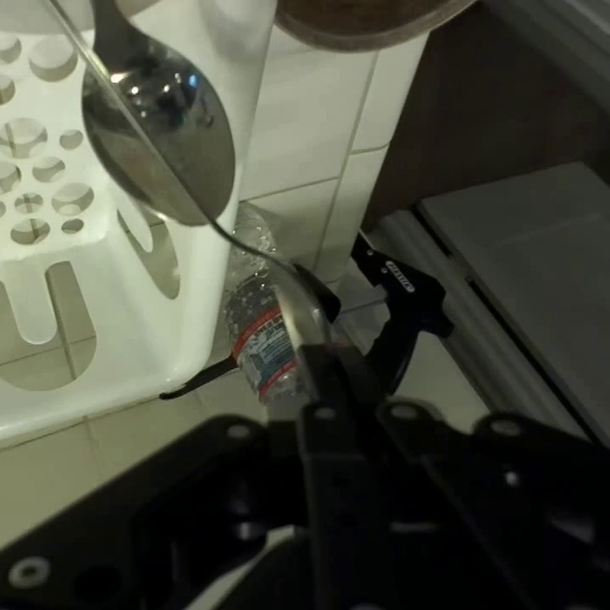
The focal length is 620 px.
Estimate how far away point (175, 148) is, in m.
0.167
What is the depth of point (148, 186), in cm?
17.1
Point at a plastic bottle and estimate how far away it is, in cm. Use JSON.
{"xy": [264, 354], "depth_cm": 38.0}
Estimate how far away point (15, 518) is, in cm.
56.4
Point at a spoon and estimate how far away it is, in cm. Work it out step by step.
Pixel: (155, 121)
Opposite edges: (84, 124), (212, 86)
Span in pixels = √((212 − 84)² + (124 − 86)²) = 134 px
Real span ≈ 3.8 cm
Depth = focal length × real span ÷ span in pixels = 620 × 3.8 ÷ 134 = 17.6 cm
